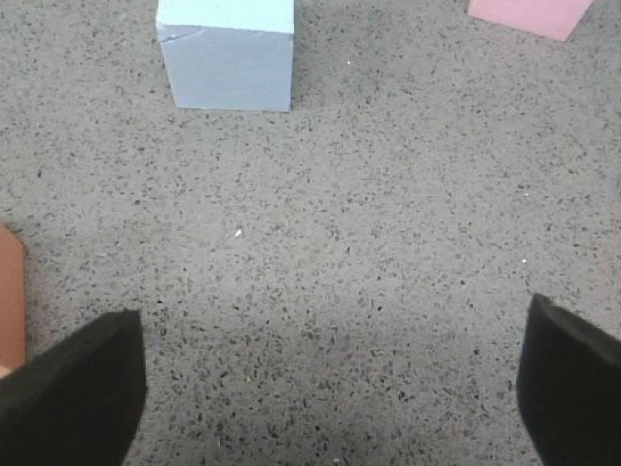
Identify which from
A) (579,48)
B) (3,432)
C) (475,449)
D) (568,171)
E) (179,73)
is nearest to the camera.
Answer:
(3,432)

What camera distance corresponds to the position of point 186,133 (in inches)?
11.38

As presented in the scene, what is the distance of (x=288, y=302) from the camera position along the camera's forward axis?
0.258m

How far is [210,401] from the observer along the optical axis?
23.8cm

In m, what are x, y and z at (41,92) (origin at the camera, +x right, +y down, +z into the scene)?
(-0.137, -0.072, 0.291)

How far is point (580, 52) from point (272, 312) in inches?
9.71

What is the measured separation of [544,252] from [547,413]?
0.201 metres

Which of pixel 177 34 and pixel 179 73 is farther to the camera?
pixel 179 73

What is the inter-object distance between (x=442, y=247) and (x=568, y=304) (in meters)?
0.065

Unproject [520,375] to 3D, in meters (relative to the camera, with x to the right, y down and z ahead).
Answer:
(0.039, 0.027, 0.105)

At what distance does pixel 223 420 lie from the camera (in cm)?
23.6

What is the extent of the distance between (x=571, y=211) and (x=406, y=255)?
9.4 cm

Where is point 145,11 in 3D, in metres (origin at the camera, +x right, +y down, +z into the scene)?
(-0.093, -0.125, 0.319)

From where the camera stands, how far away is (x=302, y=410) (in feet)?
0.786

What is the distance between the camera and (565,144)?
30.7 cm

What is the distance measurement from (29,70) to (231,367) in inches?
7.44

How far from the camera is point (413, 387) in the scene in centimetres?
24.7

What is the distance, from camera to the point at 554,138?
0.307 metres

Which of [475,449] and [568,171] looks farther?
[568,171]

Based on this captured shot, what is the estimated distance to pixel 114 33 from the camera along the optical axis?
1.019 ft

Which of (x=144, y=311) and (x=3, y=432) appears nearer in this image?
(x=3, y=432)

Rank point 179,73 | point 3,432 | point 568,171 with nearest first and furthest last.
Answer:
point 3,432 < point 179,73 < point 568,171

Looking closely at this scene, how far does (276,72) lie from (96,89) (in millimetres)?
98
